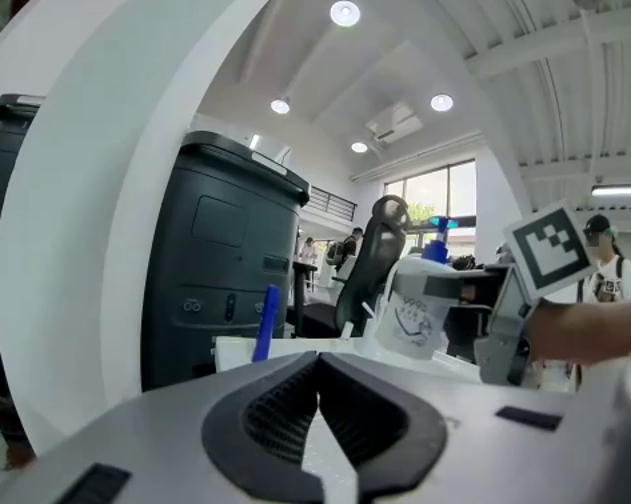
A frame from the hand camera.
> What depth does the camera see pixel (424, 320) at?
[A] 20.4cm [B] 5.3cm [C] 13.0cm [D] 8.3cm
[A]
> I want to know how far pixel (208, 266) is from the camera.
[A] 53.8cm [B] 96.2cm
[A]
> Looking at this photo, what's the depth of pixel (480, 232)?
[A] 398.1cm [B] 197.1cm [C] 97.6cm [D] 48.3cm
[A]
